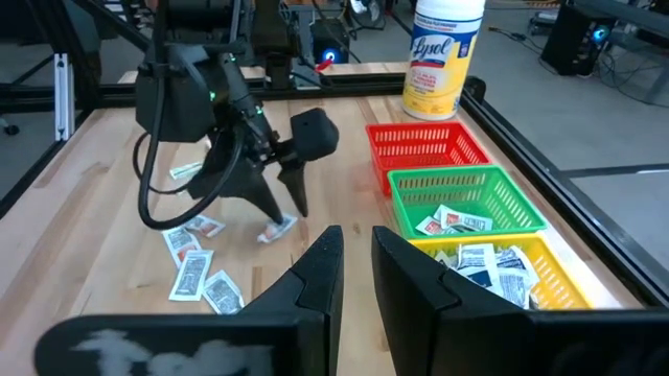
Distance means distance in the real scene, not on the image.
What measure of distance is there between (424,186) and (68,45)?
2.088ft

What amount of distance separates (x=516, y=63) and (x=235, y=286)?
3.745m

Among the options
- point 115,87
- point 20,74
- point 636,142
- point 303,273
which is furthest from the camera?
point 20,74

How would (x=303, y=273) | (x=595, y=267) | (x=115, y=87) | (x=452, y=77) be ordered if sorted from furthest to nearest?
(x=115, y=87), (x=452, y=77), (x=595, y=267), (x=303, y=273)

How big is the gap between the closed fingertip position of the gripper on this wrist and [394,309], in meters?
0.030

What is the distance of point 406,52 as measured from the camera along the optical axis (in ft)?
10.606

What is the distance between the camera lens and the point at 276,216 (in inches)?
16.23

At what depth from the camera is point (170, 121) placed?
0.275 metres

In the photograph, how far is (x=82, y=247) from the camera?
39.7cm

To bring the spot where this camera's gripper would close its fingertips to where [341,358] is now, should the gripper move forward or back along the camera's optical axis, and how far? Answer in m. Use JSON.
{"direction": "forward", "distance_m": 0.198}

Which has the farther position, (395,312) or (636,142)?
(636,142)

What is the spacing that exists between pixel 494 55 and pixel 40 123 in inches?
148.98

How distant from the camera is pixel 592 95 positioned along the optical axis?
9.091 ft

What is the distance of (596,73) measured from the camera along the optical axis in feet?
10.144

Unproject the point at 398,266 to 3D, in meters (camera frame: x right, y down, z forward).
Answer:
(0.015, 0.018, 0.078)

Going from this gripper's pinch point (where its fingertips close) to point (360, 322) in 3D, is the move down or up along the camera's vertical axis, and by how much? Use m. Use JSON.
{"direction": "down", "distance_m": 0.114}

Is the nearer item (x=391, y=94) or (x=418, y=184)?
(x=418, y=184)

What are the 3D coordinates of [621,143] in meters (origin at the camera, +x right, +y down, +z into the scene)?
(1.908, -0.295, 2.222)

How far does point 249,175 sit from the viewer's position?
1.032 ft

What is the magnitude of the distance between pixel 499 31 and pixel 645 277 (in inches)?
168.00

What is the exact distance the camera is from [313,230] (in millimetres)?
427

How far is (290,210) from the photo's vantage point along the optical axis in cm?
45.3

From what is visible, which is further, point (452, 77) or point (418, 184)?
point (452, 77)

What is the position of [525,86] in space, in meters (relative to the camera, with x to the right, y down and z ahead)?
(1.652, -0.875, 2.894)

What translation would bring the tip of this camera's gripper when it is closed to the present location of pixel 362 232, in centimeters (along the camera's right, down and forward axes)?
(2.6, 3.7, 31.6)

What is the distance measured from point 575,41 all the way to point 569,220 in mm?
3255

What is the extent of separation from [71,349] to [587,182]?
93.77 inches
